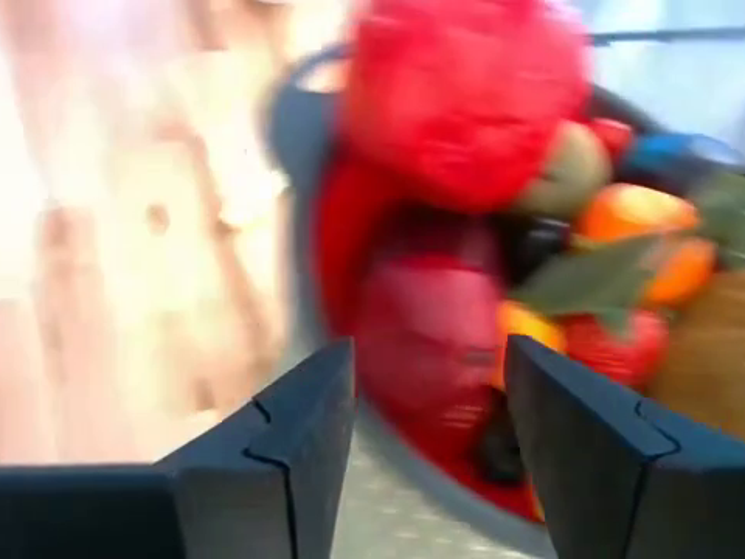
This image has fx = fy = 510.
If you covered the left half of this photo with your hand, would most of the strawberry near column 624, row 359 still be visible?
Yes.
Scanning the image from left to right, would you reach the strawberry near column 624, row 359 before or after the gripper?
After.
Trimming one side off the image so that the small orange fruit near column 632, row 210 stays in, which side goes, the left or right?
Left.
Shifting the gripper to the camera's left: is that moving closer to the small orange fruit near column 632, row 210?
No.
